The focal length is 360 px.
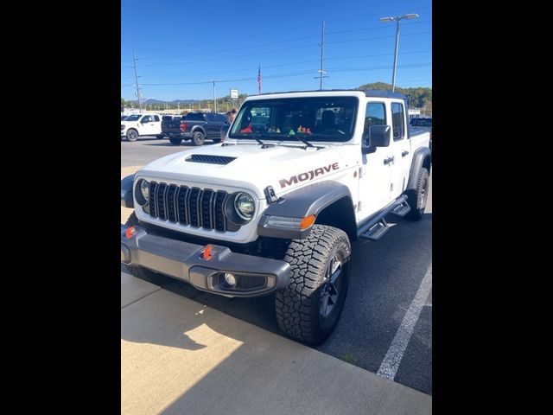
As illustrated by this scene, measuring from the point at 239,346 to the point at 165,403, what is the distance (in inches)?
26.8

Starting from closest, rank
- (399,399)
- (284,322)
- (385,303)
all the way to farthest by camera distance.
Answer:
(399,399), (284,322), (385,303)

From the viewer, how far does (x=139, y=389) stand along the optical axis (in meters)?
2.30

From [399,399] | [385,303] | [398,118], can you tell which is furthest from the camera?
[398,118]

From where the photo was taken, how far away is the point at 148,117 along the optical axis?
24016 millimetres

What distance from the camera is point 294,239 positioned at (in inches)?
93.4

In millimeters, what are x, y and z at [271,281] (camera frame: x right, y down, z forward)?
(-30, 466, 2273)

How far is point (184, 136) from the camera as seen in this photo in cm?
1936

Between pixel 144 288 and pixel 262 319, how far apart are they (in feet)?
4.35

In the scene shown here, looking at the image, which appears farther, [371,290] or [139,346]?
[371,290]

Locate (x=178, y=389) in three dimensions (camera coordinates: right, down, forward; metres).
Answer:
(-0.62, 1.16, 2.29)

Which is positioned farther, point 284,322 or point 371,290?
point 371,290

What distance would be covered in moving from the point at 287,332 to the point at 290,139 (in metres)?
1.89

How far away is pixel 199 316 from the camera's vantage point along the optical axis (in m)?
3.15

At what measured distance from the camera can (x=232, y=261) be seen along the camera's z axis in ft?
7.77

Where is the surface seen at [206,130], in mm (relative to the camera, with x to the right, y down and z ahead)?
(-3934, -4320, 20125)

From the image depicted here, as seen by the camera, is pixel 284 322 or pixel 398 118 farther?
pixel 398 118

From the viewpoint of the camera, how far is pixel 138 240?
2736 millimetres

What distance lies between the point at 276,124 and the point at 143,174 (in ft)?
5.13

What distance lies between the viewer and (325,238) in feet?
8.73

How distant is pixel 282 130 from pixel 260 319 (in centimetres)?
195

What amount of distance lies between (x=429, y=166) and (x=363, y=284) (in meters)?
3.28

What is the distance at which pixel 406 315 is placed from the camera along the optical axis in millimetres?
3164
